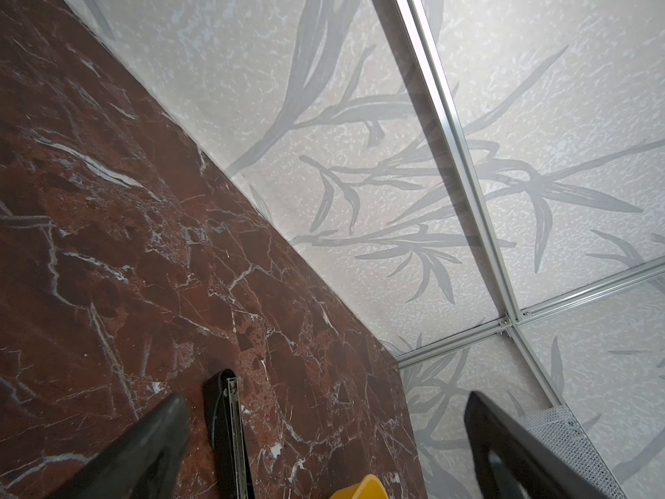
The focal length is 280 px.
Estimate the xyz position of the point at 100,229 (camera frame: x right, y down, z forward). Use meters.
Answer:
(-0.234, -0.019, 0.275)

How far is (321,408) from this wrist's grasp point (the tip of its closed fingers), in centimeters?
42.3

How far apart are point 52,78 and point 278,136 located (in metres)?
0.306

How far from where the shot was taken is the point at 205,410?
0.290 m

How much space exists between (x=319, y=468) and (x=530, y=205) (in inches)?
26.01

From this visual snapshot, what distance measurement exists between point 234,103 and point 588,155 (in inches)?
27.95

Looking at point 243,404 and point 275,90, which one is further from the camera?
point 275,90

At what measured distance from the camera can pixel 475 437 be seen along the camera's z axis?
9.0 centimetres

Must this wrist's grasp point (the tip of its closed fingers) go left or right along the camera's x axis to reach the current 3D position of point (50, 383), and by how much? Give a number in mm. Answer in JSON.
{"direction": "left", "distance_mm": 202}

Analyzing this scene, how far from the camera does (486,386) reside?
0.831 m

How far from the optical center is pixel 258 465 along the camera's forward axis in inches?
12.56

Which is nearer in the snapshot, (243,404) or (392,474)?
(243,404)

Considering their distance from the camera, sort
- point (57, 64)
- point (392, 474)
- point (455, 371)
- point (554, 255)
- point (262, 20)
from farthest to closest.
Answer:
1. point (455, 371)
2. point (554, 255)
3. point (392, 474)
4. point (262, 20)
5. point (57, 64)

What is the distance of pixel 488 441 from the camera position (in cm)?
8.2

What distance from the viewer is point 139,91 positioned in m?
0.412

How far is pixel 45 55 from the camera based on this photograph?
0.302 m

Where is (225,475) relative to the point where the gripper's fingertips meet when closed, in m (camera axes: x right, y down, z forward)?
(-0.100, 0.152, 0.172)

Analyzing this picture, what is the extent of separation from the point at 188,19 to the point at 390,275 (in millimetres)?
643

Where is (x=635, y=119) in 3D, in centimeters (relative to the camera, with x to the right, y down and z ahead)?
(58.2, -23.3, 55.2)

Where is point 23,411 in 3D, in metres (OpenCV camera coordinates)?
(-0.207, 0.101, 0.182)

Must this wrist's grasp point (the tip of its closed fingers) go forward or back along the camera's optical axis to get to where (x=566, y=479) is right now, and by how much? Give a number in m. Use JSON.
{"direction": "back", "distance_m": 0.033}

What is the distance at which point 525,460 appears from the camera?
0.222 feet

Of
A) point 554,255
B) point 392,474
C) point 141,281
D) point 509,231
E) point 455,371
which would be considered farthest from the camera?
point 455,371

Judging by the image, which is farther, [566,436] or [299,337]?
[566,436]

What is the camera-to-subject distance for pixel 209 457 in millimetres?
275

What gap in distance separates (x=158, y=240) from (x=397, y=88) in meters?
0.440

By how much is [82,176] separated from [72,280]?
0.111 metres
